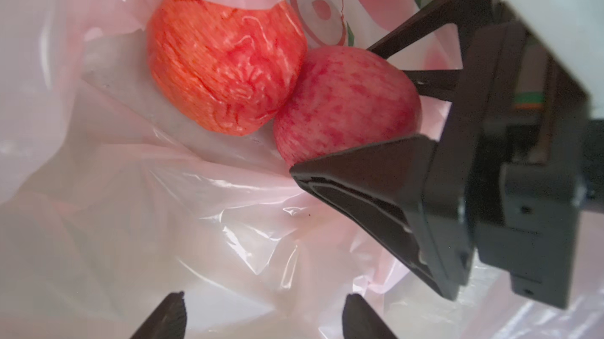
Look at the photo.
From the camera's angle, does the streaked apple at x=348, y=95 head right if it's pushed at the orange-red apple at x=221, y=59?
1) no
2) yes
1) no
Looking through the camera, which side of the orange-red apple at x=221, y=59 does the streaked apple at x=348, y=95 not sit on, left or right?
1) left
2) right
1) left
